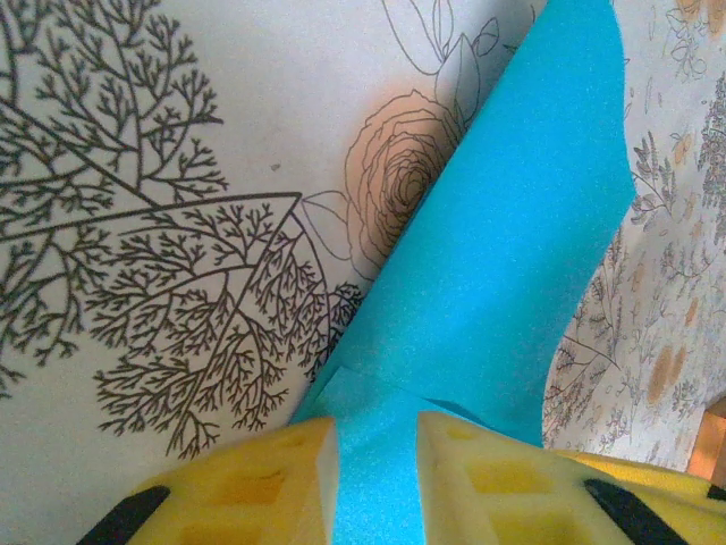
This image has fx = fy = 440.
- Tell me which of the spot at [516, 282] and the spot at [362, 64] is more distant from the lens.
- The spot at [516, 282].
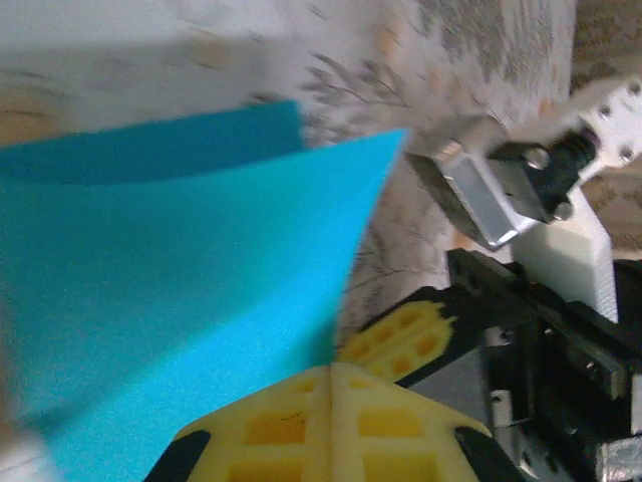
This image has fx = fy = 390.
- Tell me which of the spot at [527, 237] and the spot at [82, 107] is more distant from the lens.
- The spot at [527, 237].
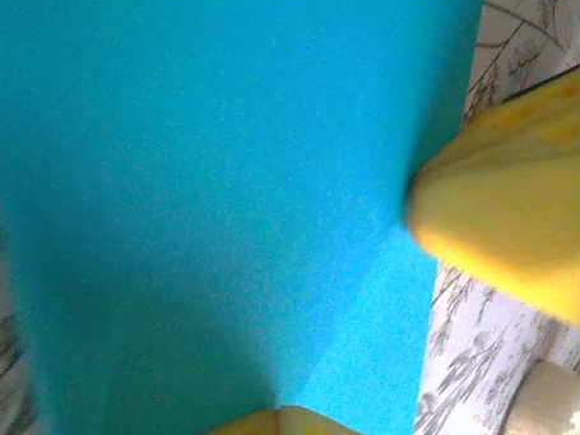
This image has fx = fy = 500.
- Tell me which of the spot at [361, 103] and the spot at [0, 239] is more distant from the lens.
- The spot at [361, 103].
